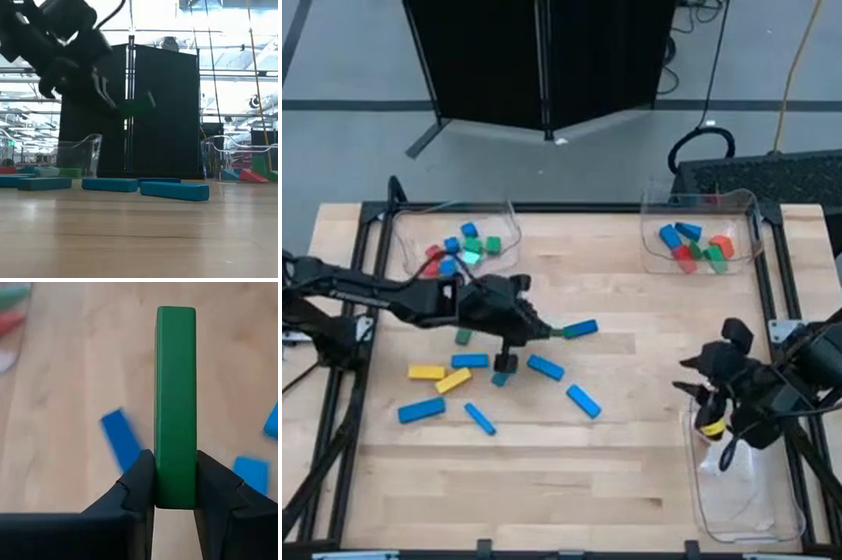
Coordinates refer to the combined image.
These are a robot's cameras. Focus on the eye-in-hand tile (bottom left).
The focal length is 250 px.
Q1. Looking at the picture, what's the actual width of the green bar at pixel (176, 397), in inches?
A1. About 0.6 inches, judging by the image.

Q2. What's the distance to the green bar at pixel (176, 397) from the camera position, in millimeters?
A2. Roughly 92 millimeters.

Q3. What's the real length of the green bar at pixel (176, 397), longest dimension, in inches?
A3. Probably 3.0 inches.

